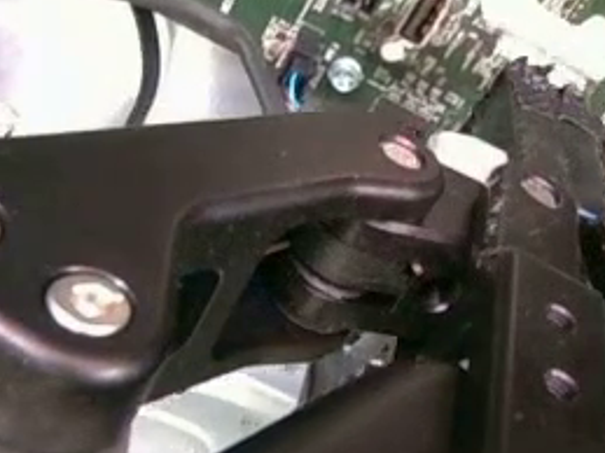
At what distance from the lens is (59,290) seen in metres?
0.07

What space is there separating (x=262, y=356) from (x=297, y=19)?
4.73 inches

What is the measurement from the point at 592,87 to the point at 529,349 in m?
0.14

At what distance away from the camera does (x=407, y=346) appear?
0.11 metres

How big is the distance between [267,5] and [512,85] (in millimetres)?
75

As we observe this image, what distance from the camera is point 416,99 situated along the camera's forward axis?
0.22 metres

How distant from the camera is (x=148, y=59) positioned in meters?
0.23

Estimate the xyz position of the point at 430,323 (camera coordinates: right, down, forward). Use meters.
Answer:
(0.016, 0.012, 0.113)

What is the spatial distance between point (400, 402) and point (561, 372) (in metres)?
0.01

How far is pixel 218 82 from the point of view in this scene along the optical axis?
239mm

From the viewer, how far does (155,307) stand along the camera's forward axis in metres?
0.08

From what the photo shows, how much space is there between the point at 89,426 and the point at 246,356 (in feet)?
0.11

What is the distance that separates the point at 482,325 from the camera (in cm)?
8.9

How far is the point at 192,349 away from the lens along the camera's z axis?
9.9 centimetres

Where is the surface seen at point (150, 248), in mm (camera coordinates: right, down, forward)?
(-12, 2, 82)

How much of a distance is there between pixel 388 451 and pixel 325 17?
149 mm

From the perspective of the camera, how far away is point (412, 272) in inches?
4.47

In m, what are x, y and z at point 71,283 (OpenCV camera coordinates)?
(-0.017, 0.004, 0.075)
